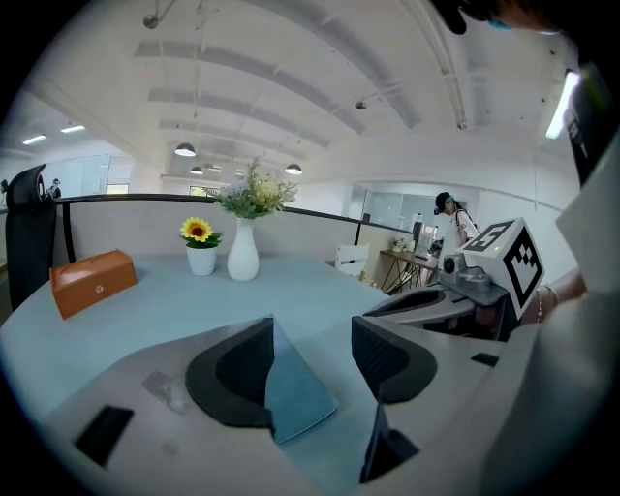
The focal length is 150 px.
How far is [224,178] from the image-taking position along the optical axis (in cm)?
480.2

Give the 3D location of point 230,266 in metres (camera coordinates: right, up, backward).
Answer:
(-0.257, -0.060, -0.416)

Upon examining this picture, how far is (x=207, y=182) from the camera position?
448.2 cm

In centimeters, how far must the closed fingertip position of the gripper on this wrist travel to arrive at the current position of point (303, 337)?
20.5

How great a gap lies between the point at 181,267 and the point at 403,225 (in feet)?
15.481

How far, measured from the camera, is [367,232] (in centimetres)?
130.0

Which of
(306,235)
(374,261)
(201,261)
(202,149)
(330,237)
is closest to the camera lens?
(201,261)

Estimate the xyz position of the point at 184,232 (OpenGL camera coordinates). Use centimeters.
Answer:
(-37.7, 4.6, -34.8)

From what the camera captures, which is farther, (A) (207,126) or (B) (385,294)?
(A) (207,126)

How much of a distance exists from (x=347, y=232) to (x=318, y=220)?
0.314 m

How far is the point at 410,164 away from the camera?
8.933 ft

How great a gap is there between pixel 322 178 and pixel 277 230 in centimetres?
458.1

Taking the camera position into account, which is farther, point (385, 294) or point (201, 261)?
point (385, 294)

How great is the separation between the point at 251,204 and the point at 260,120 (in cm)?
446.9

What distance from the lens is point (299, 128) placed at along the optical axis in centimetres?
362.7

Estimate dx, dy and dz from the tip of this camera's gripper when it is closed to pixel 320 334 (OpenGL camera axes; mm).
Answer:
(7, -131, -172)

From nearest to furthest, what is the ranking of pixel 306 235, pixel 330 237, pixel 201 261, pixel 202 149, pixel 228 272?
pixel 201 261, pixel 228 272, pixel 306 235, pixel 330 237, pixel 202 149

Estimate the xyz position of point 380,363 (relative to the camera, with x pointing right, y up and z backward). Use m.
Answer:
(0.034, -0.059, -0.058)

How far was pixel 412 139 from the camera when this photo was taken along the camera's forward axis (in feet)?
8.514

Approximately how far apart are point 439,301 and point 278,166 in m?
6.517

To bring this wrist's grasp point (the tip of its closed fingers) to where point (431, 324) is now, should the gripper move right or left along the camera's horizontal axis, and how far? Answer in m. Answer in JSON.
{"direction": "right", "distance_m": 0.089}

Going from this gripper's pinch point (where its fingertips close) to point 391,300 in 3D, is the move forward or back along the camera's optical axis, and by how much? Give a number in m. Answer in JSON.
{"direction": "forward", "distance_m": 0.039}

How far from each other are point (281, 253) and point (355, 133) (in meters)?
4.527

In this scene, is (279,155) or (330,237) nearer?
(330,237)

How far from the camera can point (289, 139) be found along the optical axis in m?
4.160

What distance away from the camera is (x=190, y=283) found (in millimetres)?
352

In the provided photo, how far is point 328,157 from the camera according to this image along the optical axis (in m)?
4.470
